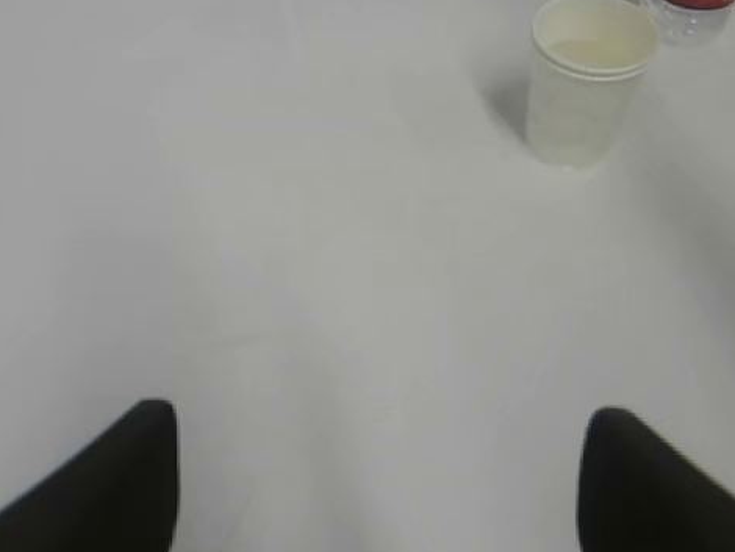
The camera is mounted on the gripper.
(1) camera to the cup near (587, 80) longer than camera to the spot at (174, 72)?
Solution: no
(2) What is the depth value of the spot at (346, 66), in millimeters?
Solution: 541 millimeters.
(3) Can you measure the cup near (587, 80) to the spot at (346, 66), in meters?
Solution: It comes to 0.188 meters.
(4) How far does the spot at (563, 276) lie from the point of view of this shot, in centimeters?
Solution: About 42.5 centimeters from the camera.
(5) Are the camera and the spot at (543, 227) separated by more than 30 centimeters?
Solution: yes
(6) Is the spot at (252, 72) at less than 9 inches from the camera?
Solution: no
